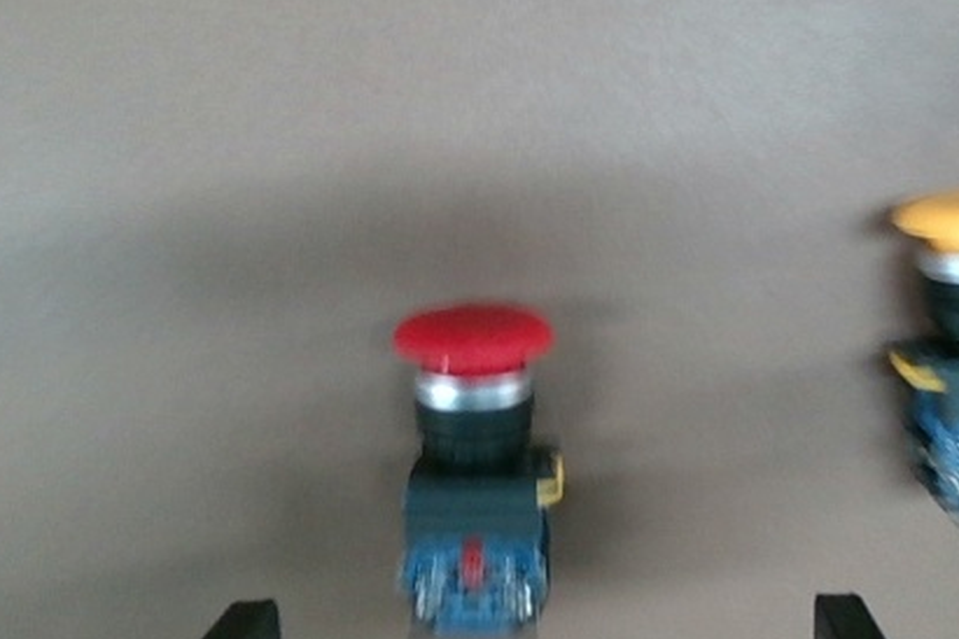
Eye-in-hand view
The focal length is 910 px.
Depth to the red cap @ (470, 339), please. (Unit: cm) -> 21.5 cm.
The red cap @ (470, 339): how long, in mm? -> 38 mm.
